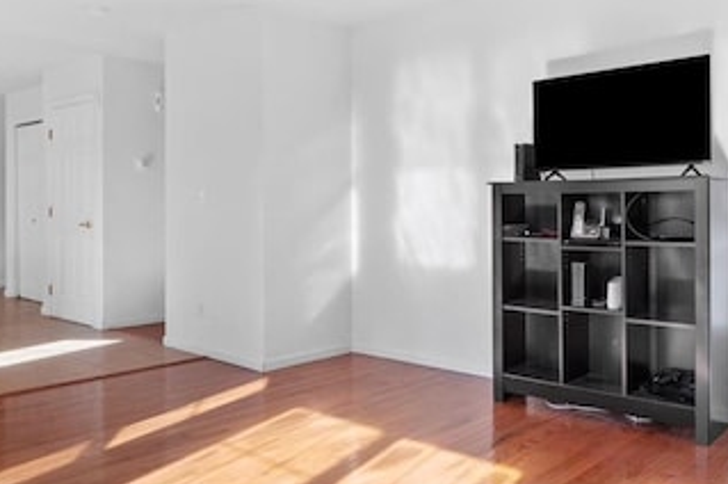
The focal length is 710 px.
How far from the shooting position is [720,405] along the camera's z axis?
13.2 feet

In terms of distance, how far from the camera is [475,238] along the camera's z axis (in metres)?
5.05

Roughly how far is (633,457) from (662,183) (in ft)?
4.41

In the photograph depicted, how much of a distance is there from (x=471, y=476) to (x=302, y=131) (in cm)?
300

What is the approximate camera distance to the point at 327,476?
124 inches

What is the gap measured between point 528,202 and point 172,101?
296 centimetres

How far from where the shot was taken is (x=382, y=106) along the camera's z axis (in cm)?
555

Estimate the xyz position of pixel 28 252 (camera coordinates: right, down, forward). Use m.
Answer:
(-4.26, 0.13, 8.52)

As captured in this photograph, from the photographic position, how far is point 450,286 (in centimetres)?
520

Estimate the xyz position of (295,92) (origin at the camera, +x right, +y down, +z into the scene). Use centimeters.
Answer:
(-54, -114, 530)

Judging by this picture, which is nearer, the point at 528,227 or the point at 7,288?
the point at 528,227

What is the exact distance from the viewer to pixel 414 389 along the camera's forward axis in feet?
15.3

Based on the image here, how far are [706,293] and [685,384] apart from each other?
0.60m

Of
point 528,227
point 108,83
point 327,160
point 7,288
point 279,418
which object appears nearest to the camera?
point 279,418

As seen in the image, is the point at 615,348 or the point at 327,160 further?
the point at 327,160

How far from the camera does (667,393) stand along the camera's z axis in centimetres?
401

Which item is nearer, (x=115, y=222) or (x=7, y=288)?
(x=115, y=222)

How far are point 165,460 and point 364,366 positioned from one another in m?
2.25

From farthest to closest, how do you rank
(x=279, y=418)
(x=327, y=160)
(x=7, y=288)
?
1. (x=7, y=288)
2. (x=327, y=160)
3. (x=279, y=418)

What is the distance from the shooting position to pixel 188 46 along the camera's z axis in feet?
18.2

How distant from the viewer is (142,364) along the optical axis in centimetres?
511

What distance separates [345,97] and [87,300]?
3.29 meters

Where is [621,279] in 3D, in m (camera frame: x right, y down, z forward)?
(1.37, 0.20, 4.06)
